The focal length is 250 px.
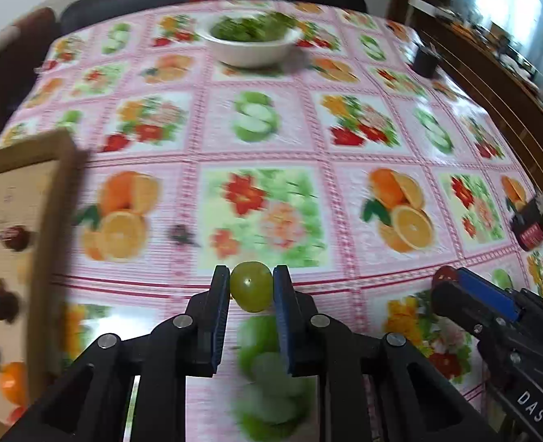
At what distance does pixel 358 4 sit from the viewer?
39.57 inches

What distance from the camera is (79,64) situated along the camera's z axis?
28.8cm

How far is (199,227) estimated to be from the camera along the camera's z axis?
0.18 meters

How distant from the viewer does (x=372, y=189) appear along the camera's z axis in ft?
0.71

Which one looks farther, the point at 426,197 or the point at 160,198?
the point at 426,197

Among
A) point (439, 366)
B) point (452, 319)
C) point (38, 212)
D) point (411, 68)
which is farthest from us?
point (411, 68)

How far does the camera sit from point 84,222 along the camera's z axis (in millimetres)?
172

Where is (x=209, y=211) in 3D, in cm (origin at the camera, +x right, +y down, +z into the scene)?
(-4.8, -0.7, 19.1)

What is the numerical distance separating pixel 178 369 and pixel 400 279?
0.17 meters

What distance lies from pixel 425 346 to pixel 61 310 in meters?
0.27

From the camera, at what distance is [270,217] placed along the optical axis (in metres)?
0.19

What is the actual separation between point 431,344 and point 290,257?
5.28 inches

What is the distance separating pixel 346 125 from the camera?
25.8cm

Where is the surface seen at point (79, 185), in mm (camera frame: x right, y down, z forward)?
(-184, -33, 189)

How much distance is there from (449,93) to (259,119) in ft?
1.29

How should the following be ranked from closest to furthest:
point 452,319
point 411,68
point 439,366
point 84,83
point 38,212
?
point 452,319 < point 439,366 < point 38,212 < point 84,83 < point 411,68

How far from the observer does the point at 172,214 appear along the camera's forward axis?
0.609 ft

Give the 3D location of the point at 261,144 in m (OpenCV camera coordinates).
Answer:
(-0.009, -0.071, 0.230)

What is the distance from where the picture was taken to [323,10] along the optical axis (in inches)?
15.29

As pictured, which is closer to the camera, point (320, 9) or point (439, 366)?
point (439, 366)

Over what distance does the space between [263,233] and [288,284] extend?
83mm

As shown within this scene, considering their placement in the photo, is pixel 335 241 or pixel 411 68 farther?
pixel 411 68
